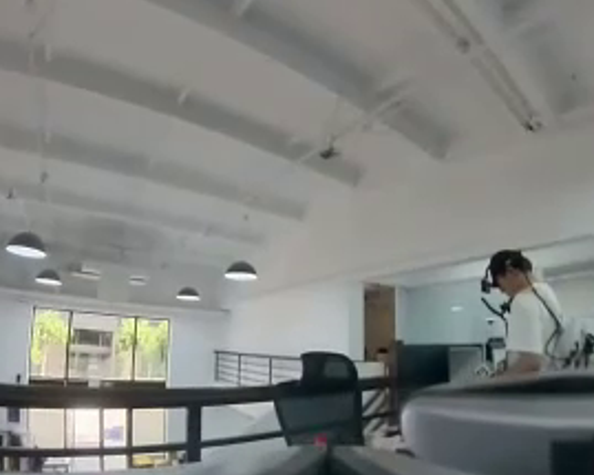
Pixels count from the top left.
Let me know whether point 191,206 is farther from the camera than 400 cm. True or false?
true
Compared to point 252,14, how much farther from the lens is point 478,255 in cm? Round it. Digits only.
88
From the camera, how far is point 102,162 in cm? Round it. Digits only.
372
